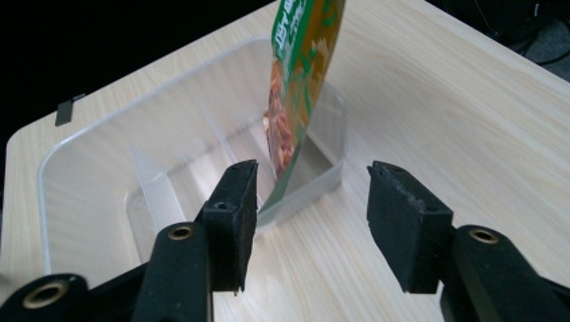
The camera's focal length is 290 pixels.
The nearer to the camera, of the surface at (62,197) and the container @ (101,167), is the surface at (62,197).
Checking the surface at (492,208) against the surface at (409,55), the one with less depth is the surface at (492,208).
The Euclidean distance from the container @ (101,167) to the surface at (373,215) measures 28 centimetres.
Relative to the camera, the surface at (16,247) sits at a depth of 32 centimetres.
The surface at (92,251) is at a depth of 24 centimetres.
